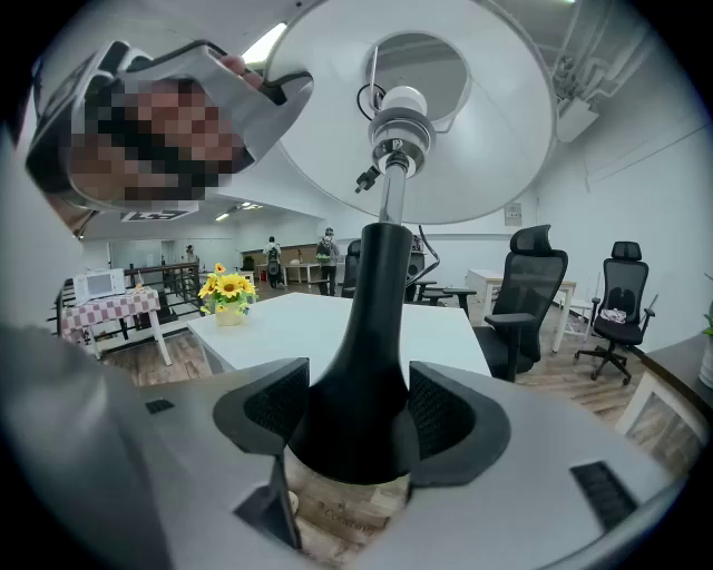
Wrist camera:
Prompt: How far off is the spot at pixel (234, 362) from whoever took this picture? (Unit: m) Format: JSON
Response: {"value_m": 0.3}

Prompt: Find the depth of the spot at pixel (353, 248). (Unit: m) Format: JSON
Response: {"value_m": 1.7}

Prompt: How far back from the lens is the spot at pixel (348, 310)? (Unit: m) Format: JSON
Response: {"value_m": 0.7}

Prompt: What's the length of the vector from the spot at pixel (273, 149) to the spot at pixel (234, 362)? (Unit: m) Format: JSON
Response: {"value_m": 4.3}

